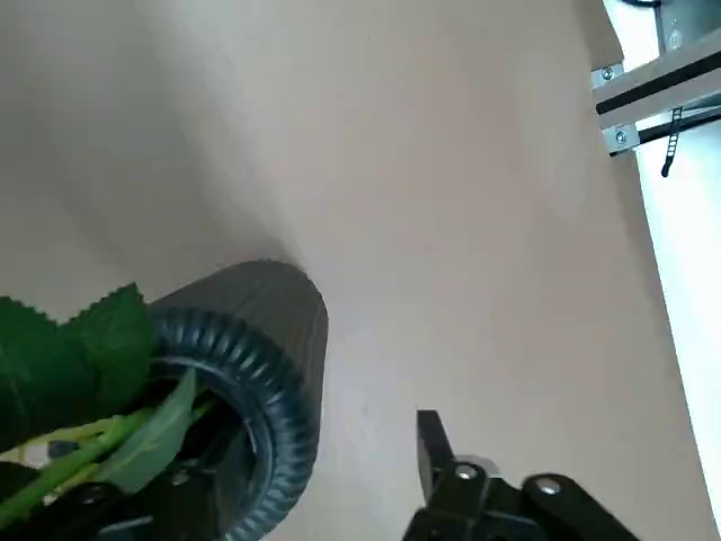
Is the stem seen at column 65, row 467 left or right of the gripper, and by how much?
61 millimetres left.
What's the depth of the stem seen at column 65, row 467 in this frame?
102 millimetres.
